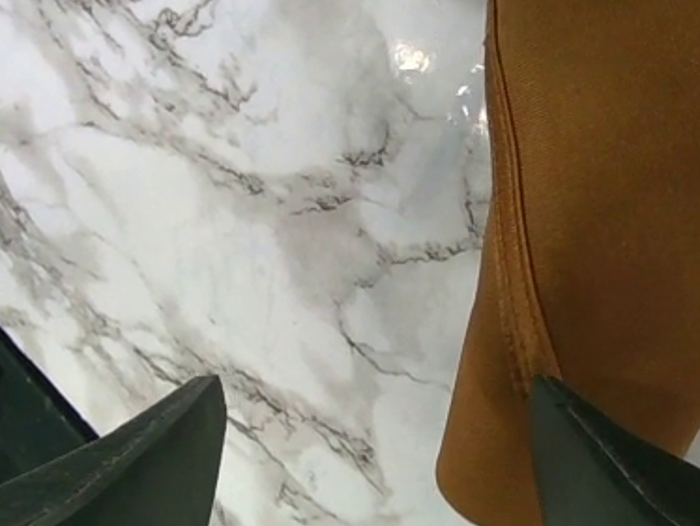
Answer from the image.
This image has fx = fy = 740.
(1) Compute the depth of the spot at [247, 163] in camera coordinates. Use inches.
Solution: The depth is 9.6 inches.
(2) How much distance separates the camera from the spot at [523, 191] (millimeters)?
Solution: Maybe 143 millimeters.
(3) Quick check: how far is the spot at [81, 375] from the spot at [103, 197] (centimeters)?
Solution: About 9.7 centimeters.
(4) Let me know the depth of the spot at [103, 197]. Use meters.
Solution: 0.301 meters from the camera.
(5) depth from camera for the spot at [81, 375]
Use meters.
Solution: Looks like 0.351 meters.
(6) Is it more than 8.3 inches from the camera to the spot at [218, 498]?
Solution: Yes
